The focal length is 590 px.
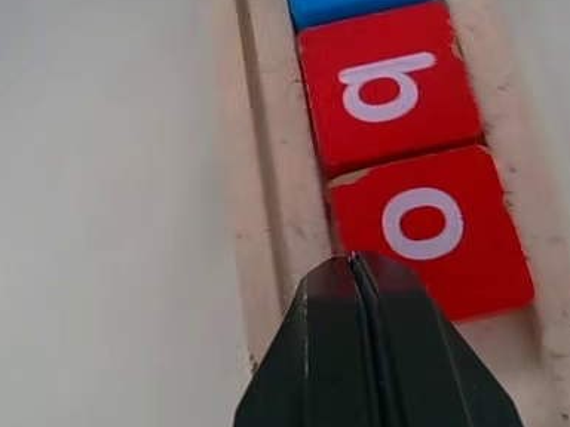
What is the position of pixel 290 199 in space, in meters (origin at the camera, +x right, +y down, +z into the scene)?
(0.001, -0.003, 0.113)

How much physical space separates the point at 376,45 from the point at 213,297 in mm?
60

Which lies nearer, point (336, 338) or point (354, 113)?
point (336, 338)

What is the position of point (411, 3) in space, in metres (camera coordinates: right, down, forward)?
(0.026, -0.044, 0.121)

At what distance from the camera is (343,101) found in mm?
115

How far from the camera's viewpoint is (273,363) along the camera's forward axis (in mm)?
69

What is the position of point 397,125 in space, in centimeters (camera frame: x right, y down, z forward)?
(2.2, -1.7, 11.2)

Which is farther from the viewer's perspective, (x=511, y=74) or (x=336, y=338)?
(x=511, y=74)

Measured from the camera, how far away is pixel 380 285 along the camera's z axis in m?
0.076

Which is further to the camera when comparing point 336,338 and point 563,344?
point 563,344

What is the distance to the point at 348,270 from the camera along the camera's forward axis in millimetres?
86

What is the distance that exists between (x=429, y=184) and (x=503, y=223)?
15 mm

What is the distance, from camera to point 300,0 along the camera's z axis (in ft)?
0.404

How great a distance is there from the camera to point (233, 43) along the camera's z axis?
0.416 feet

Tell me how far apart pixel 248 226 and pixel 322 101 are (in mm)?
28

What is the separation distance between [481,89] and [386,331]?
6.7 centimetres

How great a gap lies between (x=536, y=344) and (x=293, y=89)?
6.8 centimetres

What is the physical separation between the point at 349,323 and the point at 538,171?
5.8cm

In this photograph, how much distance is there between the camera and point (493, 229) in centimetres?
10.3

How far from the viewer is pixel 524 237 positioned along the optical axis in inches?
4.09

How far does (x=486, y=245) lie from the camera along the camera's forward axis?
10.2 cm
